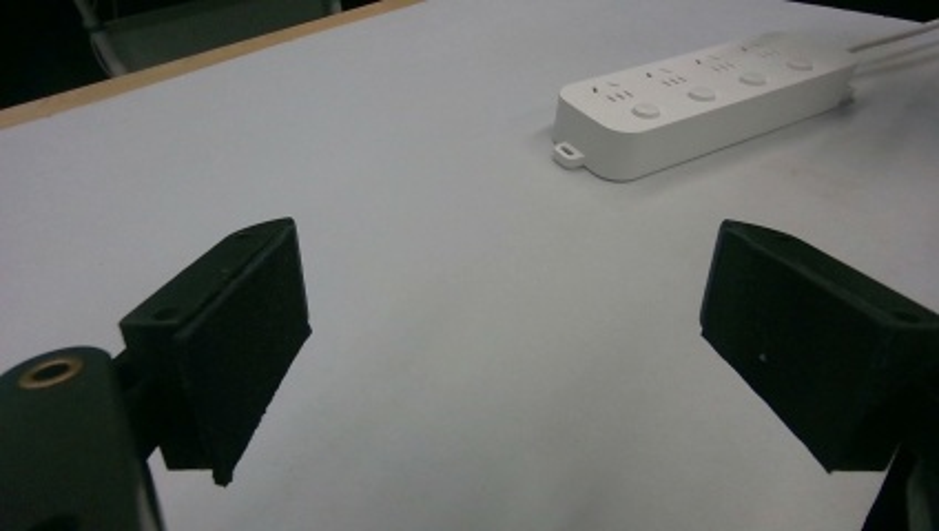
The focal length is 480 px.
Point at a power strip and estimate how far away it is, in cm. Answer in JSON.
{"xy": [654, 116], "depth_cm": 26.5}
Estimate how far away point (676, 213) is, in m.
0.253
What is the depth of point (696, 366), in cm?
18.5
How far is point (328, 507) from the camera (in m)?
0.153
